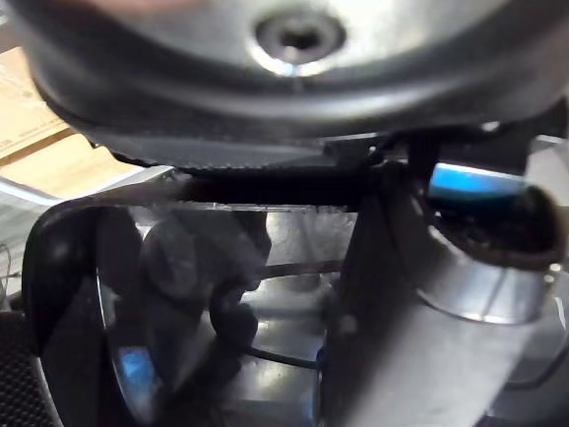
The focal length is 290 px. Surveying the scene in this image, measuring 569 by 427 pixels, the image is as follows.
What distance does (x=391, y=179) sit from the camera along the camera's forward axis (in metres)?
0.054

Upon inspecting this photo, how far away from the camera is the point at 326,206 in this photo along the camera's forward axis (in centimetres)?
8.0

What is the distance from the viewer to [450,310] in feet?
0.137

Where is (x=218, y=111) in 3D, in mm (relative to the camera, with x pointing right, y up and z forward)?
(-10, 16, 47)

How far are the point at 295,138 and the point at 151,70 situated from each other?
0.075ft

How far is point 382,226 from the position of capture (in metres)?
0.056

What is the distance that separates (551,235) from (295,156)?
0.042 m

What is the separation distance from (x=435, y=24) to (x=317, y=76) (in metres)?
0.015

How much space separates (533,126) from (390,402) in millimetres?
55

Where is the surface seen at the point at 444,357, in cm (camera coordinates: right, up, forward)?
(2.6, -2.3, 4.5)

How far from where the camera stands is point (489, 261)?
37 millimetres

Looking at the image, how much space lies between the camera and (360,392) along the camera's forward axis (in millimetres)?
60

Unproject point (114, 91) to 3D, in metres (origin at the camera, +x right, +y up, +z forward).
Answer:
(-0.027, 0.019, 0.050)

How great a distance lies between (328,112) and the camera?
4.3 cm

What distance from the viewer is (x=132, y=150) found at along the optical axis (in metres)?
0.065

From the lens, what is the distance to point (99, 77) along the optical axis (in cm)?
4.8
